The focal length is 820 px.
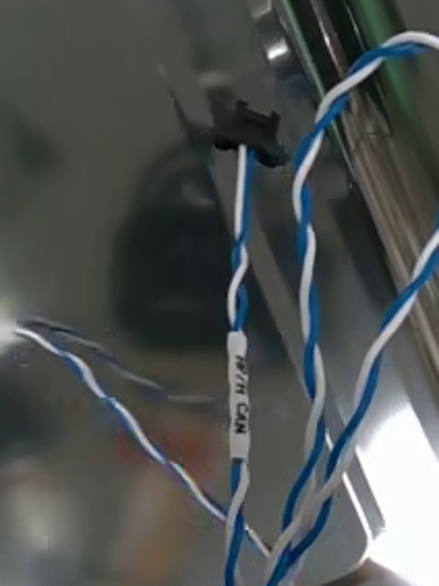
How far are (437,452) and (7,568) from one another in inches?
4.35

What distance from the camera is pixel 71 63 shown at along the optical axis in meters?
0.18

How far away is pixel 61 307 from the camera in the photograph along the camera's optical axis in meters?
0.19

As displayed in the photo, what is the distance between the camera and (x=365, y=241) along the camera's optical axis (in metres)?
0.18

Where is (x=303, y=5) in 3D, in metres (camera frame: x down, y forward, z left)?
(-0.061, 0.171, -0.018)

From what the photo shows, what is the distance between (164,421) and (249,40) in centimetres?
9.0

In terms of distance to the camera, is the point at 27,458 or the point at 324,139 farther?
the point at 27,458

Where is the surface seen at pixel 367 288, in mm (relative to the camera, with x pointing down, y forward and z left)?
(-1, 188, -34)

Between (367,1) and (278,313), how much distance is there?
7.2cm

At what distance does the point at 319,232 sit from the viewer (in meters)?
0.18

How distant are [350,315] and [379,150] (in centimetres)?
3.9

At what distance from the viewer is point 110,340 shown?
0.19 metres

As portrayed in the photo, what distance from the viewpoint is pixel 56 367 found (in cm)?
19.5

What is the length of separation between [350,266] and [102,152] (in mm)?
62

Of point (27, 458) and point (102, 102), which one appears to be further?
point (27, 458)

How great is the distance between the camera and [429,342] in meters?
0.19

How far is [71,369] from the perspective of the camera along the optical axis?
0.20 meters

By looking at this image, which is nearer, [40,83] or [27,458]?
[40,83]

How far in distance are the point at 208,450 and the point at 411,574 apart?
0.201 feet

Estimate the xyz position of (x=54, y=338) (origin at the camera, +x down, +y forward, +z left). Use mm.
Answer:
(10, 193, 38)

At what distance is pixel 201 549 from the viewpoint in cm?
20.6
